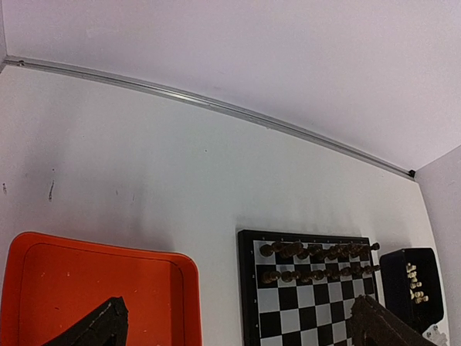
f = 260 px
[request] The board seen at (296, 323) is on the left or the right of the end effector?
(A) right (B) left
[reply] A
[request] The orange tray seen at (59, 278) is on the left or the right of the end effector?
(A) left (B) right
[reply] A
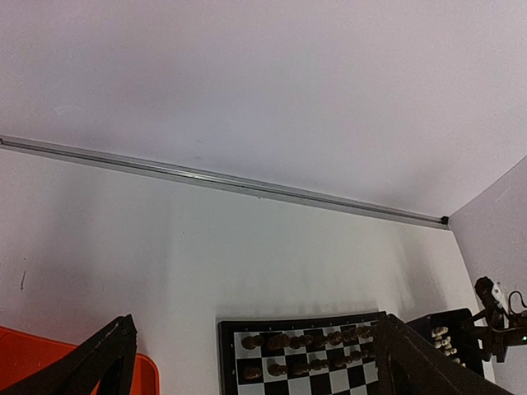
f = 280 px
[request] The board seen at (352, 378) is on the left or the right of the end effector?
(A) right (B) left
[reply] A
